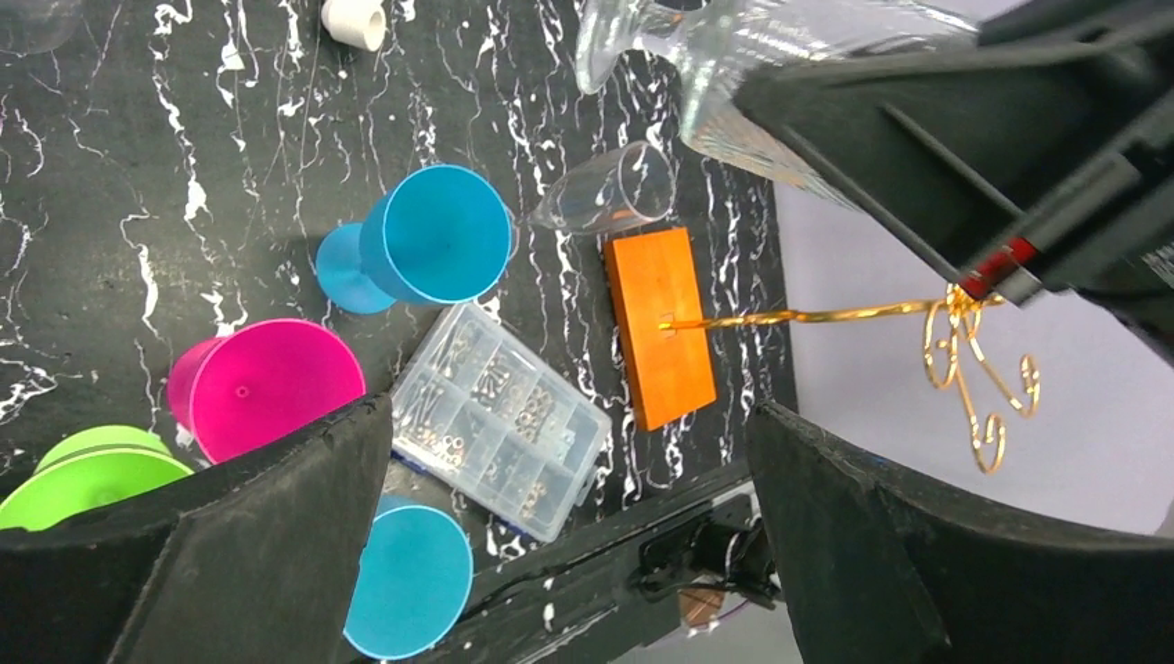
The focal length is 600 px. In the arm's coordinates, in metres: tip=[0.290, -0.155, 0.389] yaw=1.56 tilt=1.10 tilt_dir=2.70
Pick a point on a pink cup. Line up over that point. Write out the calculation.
Pink cup: pixel (258, 381)
Where the gripper would land: (272, 390)
Error right in the image ≈ -0.006 m
Error up in the image ≈ 0.006 m
Image right, in the arm's axes = (cos(yaw), sin(yaw)) = (cos(1.56), sin(1.56)) = (0.011, 1.000)
Image up, in the arm's axes = (-sin(yaw), cos(yaw)) = (-1.000, 0.011)
Move = error right * image right + error up * image up = -0.006 * (0.011, 1.000) + 0.006 * (-1.000, 0.011) = (-0.006, -0.006) m
Target = tip + move = (0.290, -0.155) + (-0.006, -0.006) = (0.284, -0.161) m
Distance to move = sqrt((-0.006)^2 + (-0.006)^2) = 0.008 m
Lined up before the move (within 0.02 m)? 0.008 < 0.02, so yes
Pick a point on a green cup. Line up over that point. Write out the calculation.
Green cup: pixel (111, 462)
Where the gripper would land: (272, 390)
Error right in the image ≈ -0.084 m
Error up in the image ≈ -0.029 m
Image right, in the arm's axes = (cos(yaw), sin(yaw)) = (cos(1.56), sin(1.56)) = (0.011, 1.000)
Image up, in the arm's axes = (-sin(yaw), cos(yaw)) = (-1.000, 0.011)
Move = error right * image right + error up * image up = -0.084 * (0.011, 1.000) + (-0.029) * (-1.000, 0.011) = (0.028, -0.084) m
Target = tip + move = (0.290, -0.155) + (0.028, -0.084) = (0.318, -0.239) m
Distance to move = sqrt(0.028^2 + (-0.084)^2) = 0.089 m
Lined up before the move (within 0.02 m)? 0.089 >= 0.02, so no
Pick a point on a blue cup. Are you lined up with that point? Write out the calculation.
Blue cup: pixel (421, 255)
Where the gripper would land: (272, 390)
Error right in the image ≈ 0.096 m
Error up in the image ≈ 0.100 m
Image right, in the arm's axes = (cos(yaw), sin(yaw)) = (cos(1.56), sin(1.56)) = (0.011, 1.000)
Image up, in the arm's axes = (-sin(yaw), cos(yaw)) = (-1.000, 0.011)
Move = error right * image right + error up * image up = 0.096 * (0.011, 1.000) + 0.100 * (-1.000, 0.011) = (-0.099, 0.097) m
Target = tip + move = (0.290, -0.155) + (-0.099, 0.097) = (0.191, -0.058) m
Distance to move = sqrt((-0.099)^2 + 0.097^2) = 0.139 m
Lined up (within 0.02 m)? 0.139 >= 0.02, so no
